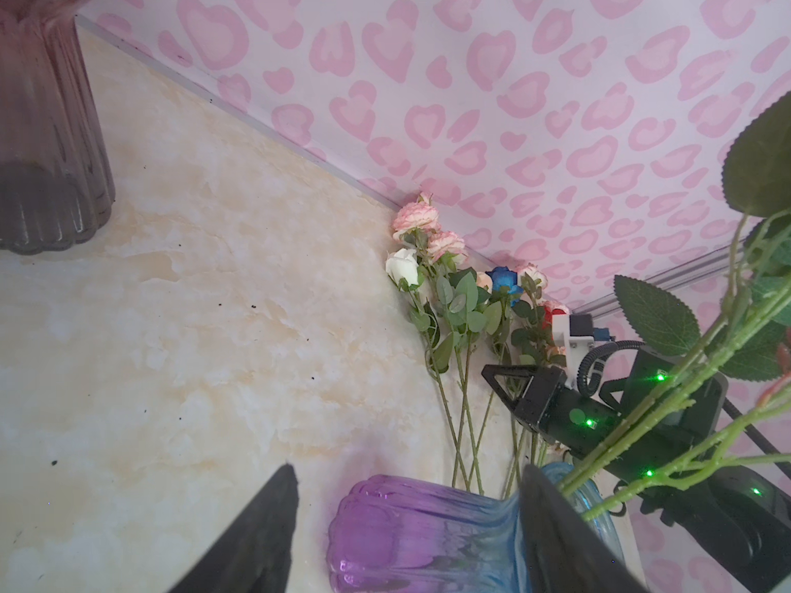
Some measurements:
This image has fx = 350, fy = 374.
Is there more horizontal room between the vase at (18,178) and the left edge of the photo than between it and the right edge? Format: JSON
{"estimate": "no"}

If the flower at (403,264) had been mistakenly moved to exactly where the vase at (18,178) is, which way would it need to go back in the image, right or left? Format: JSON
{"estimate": "right"}

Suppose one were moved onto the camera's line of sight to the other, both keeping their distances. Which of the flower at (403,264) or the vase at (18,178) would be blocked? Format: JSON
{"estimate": "the flower"}

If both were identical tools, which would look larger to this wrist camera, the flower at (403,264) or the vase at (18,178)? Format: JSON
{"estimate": "the vase"}

